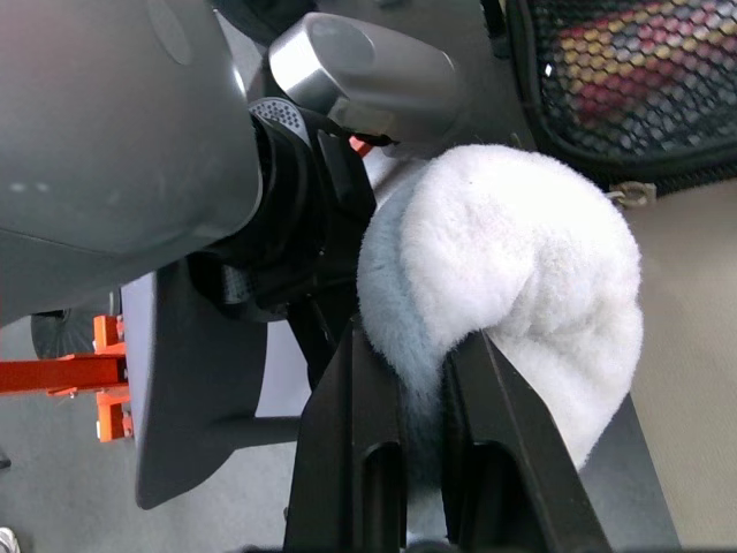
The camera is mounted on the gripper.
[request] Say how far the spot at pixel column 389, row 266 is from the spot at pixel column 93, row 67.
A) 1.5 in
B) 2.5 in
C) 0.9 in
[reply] B
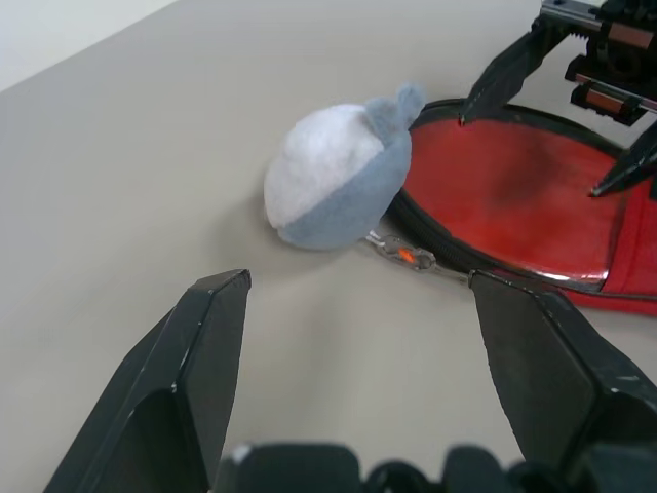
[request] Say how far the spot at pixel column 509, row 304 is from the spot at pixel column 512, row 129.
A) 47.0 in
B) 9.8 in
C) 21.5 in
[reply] B
